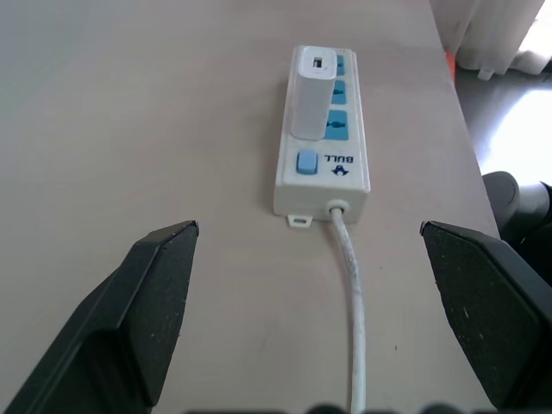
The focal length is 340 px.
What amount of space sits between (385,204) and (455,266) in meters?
0.153

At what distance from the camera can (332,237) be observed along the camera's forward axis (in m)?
0.215

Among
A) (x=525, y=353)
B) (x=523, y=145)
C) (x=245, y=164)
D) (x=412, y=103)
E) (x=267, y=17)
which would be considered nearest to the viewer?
(x=525, y=353)

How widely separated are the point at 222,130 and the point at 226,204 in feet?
0.241

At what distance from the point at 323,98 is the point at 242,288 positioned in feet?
0.382

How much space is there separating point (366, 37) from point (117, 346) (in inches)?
15.98

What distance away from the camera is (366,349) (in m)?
0.174

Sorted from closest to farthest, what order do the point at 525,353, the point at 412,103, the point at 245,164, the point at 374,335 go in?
the point at 525,353
the point at 374,335
the point at 245,164
the point at 412,103

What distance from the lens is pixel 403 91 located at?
0.317 metres

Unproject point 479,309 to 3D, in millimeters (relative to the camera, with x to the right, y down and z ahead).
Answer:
(45, 22, 74)

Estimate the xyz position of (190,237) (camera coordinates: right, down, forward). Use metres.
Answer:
(-0.025, 0.008, 0.097)

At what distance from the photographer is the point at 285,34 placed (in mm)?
371

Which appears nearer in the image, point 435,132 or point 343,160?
point 343,160

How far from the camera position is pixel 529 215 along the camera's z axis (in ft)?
1.112

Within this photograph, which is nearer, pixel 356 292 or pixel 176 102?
pixel 356 292

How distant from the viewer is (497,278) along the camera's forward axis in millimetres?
68

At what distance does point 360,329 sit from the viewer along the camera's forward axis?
177mm

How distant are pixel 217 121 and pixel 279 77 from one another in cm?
8.5

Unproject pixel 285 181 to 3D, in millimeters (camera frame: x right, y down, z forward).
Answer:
(6, -15, 194)

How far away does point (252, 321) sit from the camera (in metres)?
0.180

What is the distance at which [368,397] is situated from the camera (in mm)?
160

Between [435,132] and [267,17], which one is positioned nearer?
[435,132]

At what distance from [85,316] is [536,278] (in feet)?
0.277
